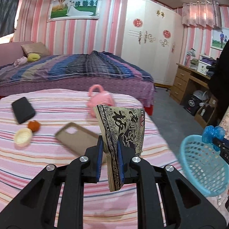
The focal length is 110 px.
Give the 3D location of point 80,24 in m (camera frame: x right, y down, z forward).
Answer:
(-0.806, -2.202, 1.883)

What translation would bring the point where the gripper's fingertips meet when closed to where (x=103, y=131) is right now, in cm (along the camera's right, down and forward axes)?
(-0.4, -1.5, -2.5)

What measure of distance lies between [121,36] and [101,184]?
2.639 m

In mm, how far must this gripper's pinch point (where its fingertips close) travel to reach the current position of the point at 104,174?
113

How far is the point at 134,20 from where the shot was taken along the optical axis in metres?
1.593

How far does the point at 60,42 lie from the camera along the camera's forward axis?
2.044 metres

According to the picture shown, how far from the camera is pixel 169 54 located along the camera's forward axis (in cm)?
210.4

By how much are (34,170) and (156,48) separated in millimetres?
2693

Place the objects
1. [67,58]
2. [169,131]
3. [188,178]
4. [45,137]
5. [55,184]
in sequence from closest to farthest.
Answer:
[55,184], [188,178], [45,137], [169,131], [67,58]

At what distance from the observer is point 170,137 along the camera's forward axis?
105.4 centimetres

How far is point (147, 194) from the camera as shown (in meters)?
0.045

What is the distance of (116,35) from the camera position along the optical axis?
222.6 cm

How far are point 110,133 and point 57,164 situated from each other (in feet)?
0.554

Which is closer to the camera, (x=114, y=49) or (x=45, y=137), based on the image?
(x=45, y=137)

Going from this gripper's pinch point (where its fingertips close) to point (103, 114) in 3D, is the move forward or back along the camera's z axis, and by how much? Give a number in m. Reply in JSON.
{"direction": "back", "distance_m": 0.021}

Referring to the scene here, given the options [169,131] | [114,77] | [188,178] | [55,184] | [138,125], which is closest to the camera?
[55,184]

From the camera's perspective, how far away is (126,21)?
158.9 centimetres

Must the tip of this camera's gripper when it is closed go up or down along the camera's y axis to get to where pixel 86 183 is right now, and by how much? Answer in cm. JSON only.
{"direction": "down", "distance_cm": 10.1}

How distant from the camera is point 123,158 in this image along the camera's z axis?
0.260 feet

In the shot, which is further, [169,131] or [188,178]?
[169,131]

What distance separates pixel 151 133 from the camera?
0.307 metres

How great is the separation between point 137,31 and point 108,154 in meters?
2.448

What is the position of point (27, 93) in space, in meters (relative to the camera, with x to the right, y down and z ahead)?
(-0.403, -0.094, 0.384)

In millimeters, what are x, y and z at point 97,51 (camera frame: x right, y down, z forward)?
(-416, -1537, 2329)

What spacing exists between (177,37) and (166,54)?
0.679 metres

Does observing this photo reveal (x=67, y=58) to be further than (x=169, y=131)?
Yes

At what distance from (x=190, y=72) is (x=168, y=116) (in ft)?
3.180
